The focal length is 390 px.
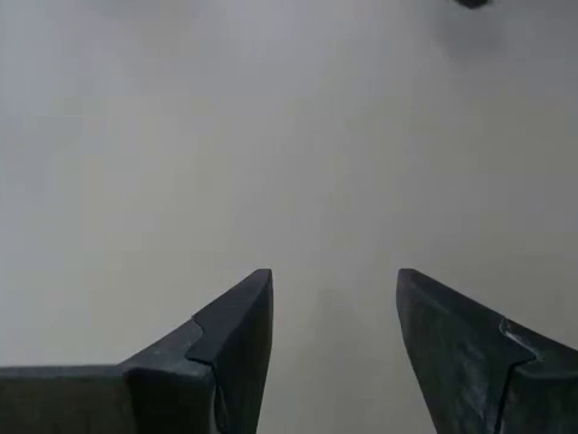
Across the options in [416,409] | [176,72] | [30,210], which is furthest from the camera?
[176,72]

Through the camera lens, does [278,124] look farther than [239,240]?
Yes

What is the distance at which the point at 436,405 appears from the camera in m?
0.08

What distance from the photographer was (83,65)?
23.2cm

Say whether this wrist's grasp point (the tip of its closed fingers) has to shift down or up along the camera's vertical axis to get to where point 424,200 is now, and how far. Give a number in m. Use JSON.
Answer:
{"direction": "up", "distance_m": 0.027}

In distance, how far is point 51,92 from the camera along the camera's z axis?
22.7 centimetres

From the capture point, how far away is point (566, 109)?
0.591ft

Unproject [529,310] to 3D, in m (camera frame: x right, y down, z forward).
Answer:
(0.093, 0.036, 0.146)

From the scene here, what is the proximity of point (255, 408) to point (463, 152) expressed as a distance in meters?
0.15

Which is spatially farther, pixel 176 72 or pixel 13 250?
pixel 176 72

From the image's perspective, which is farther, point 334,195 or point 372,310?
point 334,195

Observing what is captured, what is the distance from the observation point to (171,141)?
0.660 feet

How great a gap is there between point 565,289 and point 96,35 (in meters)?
0.28

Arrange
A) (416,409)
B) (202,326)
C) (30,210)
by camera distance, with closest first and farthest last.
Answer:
(202,326)
(416,409)
(30,210)

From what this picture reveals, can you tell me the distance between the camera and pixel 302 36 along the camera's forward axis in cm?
22.0

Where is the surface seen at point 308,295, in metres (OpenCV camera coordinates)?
(0.008, 0.032, 0.160)

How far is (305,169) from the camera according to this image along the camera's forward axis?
0.18m

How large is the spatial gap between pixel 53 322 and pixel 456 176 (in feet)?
0.62

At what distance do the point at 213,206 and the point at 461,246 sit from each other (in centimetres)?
11.0

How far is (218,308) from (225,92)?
0.16 meters

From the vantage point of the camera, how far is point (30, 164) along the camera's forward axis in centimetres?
20.7

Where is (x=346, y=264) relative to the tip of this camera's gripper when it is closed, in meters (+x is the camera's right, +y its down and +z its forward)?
(0.011, 0.000, 0.054)

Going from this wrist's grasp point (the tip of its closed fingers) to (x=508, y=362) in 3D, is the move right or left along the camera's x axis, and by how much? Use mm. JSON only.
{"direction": "right", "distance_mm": 21}

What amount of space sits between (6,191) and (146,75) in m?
0.10

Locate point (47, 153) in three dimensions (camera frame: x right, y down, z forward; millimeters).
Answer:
(-128, -33, 208)

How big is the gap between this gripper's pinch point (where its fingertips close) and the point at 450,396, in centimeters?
4.2

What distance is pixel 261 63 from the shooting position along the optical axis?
216 millimetres
